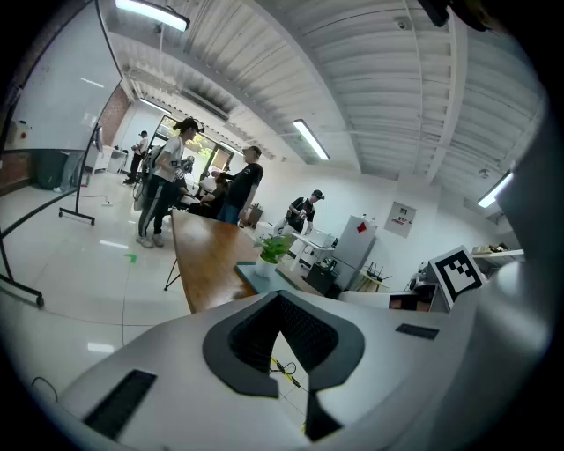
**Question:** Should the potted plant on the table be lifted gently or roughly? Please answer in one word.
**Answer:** Gently

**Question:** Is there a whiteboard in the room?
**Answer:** Yes, on the left side.

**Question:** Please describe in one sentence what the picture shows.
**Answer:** The picture shows a wide-angle view past a dark gripper into a bright room with a white ceiling, where several people stand near a wooden table bearing a green potted plant.

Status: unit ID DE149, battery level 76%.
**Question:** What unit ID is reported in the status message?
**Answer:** The unit ID is DE149.

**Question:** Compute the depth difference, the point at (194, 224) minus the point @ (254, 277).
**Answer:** Around 0.23 m, I think.

